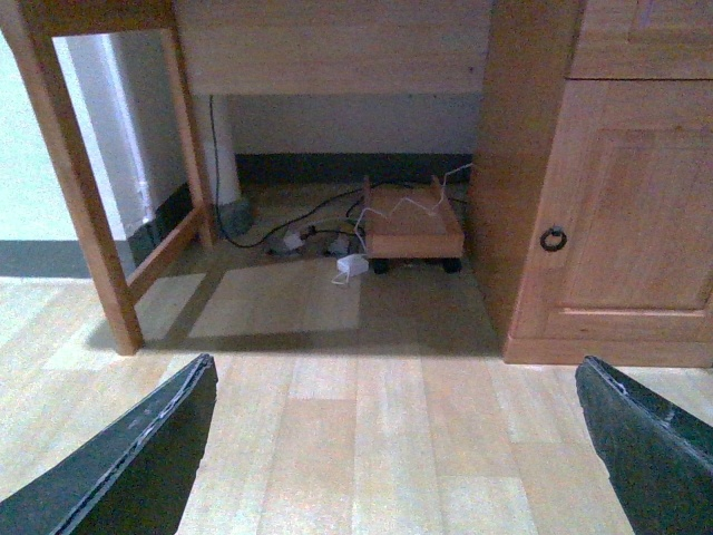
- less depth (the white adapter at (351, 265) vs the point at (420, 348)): The point at (420, 348).
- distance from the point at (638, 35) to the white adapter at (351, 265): 75.7 cm.
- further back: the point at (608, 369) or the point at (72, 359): The point at (72, 359).
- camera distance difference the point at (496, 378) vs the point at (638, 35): 26.2 cm.
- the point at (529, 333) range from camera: 82.8 cm.
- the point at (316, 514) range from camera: 61.9 cm.
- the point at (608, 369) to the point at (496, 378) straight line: 80.2 cm.
